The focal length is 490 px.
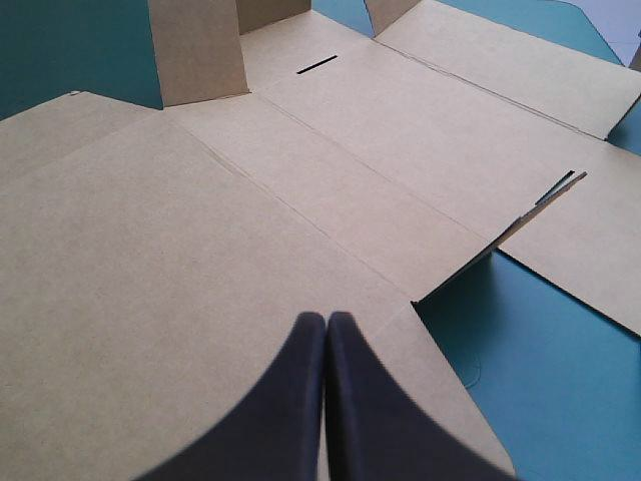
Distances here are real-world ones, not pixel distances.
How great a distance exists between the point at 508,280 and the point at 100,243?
0.270 m

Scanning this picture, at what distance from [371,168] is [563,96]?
22.4 cm

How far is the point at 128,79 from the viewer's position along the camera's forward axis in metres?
0.484

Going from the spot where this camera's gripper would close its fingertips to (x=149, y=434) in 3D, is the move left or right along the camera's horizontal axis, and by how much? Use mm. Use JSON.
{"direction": "left", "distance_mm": 83}

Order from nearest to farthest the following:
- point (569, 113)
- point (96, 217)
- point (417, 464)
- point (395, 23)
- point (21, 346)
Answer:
point (417, 464)
point (21, 346)
point (96, 217)
point (569, 113)
point (395, 23)

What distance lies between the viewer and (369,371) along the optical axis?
9.0cm

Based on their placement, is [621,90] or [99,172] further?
[621,90]

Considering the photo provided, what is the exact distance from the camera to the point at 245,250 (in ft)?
1.094

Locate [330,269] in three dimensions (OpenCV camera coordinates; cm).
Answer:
(0.7, 3.4, 32.3)

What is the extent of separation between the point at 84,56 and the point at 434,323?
1.437ft

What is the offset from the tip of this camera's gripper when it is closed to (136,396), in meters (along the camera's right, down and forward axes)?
(-0.095, 0.060, 0.134)

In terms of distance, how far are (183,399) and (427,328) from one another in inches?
5.63

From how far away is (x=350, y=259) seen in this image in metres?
0.331

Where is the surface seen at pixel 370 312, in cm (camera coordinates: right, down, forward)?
(3.1, 5.8, 30.1)

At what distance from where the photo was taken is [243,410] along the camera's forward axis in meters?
0.077

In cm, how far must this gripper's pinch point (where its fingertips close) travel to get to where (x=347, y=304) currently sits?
18.4

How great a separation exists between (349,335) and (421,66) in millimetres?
472

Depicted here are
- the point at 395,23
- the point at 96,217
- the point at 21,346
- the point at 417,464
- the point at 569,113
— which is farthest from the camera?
the point at 395,23

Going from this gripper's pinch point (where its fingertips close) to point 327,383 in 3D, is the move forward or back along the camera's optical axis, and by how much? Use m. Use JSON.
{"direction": "back", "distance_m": 0.023}

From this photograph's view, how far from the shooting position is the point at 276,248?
336mm

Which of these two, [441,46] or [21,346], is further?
[441,46]

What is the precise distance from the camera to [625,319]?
0.308 m

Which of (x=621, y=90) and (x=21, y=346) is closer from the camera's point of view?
(x=21, y=346)

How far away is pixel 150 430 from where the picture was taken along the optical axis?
24.3cm

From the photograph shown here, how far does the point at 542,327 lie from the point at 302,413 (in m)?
0.267

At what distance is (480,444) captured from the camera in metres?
0.246

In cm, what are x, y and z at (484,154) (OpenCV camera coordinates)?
(14.0, -5.3, 42.2)
